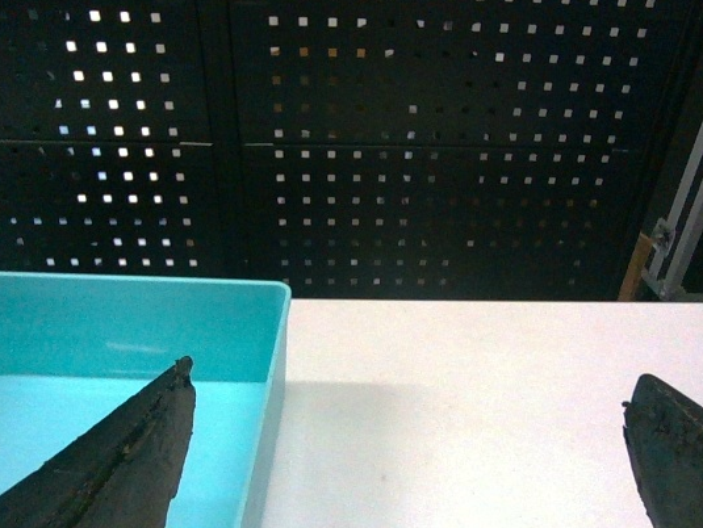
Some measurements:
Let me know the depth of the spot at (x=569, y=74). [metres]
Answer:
0.723 meters
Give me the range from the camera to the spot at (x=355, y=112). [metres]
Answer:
0.737 meters
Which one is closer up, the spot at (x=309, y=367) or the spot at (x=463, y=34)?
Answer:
the spot at (x=309, y=367)
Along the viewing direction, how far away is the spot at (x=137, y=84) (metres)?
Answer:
0.705 meters
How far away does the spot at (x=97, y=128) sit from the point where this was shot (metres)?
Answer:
0.737 meters
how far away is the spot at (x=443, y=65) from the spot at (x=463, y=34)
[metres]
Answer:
0.044 meters
